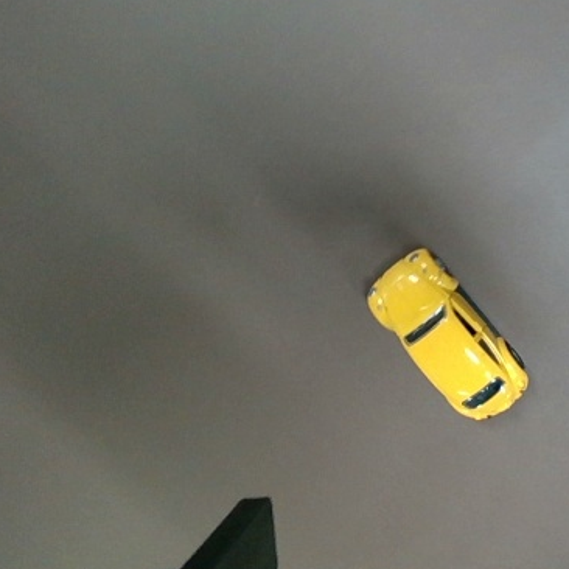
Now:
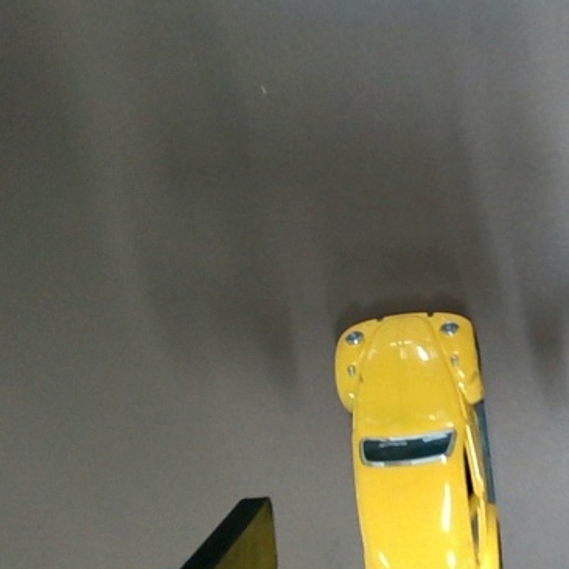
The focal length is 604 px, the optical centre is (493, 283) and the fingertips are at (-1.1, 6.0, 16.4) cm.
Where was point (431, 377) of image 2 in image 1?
[420, 287]
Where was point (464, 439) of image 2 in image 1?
[451, 305]
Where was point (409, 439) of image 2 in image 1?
[424, 322]
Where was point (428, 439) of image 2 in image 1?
[433, 316]
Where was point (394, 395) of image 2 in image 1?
[406, 306]
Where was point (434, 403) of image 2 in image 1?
[427, 298]
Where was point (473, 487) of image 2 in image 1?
[474, 329]
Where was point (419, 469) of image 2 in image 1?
[435, 332]
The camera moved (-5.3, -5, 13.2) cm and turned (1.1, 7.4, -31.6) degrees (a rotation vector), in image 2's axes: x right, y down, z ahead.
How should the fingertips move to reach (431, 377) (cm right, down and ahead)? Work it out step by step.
Same point in image 1: (420, 287)
Lens distortion: small
Without the rotation = (420, 287) rotated by (-1.1, -7.4, 31.6) degrees = (349, 237)
Parallax in y = 237 − 377 = -140 px
Pixels from centre = 237 − 283 = -46 px
Depth = (focal length × move down − pixels from centre × move ahead) ÷ parallax = (604 × (-5) − (-46) × 13.2) ÷ (-140) = (-3020 − (-607.2)) ÷ (-140) = -2412.8 ÷ (-140) = 17.2 cm
Right of the camera = (x − centre x) × depth ÷ focal length = (431 − 493) × 17.2 ÷ 604 = -1.8 cm
Down from the camera = (y − centre y) × depth ÷ focal length = (377 − 283) × 17.2 ÷ 604 = 2.7 cm
From the fingertips = (right, down, depth) − fingertips = (-1.8, 2.7, 17.2) − (-1.1, 6.0, 16.4) = (-0.7, -3.3, 0.8) cm
If I closed now, would that point be between the fingertips? no
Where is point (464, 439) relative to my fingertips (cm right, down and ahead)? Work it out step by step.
Same point in image 1: (451, 305)
Lens distortion: small
Without the rotation = (451, 305) rotated by (-1.1, -7.4, 31.6) degrees = (367, 270)
Parallax in y = 270 − 439 = -169 px
Pixels from centre = 270 − 283 = -13 px
Depth = (focal length × move down − pixels from centre × move ahead) ÷ parallax = (604 × (-5) − (-13) × 13.2) ÷ (-169) = (-3020 − (-171.6)) ÷ (-169) = -2848.4 ÷ (-169) = 16.9 cm
Right of the camera = (x − centre x) × depth ÷ focal length = (464 − 493) × 16.9 ÷ 604 = -0.8 cm
Down from the camera = (y − centre y) × depth ÷ focal length = (439 − 283) × 16.9 ÷ 604 = 4.4 cm
From the fingertips = (right, down, depth) − fingertips = (-0.8, 4.4, 16.9) − (-1.1, 6.0, 16.4) = (0.3, -1.6, 0.5) cm
If I closed now, would that point be between the fingertips? maybe
